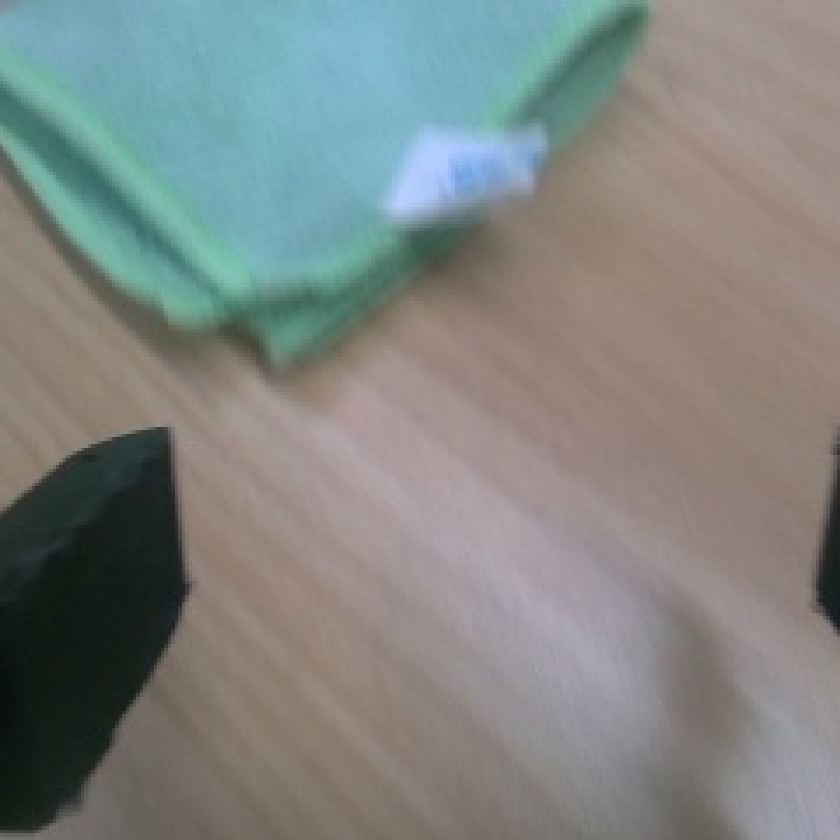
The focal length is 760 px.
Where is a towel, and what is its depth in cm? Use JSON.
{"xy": [204, 127], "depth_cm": 18.3}
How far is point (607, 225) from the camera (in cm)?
17.0
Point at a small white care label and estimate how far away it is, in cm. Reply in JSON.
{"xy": [467, 173], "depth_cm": 15.3}
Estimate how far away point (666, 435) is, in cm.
14.4
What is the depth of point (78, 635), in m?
0.068
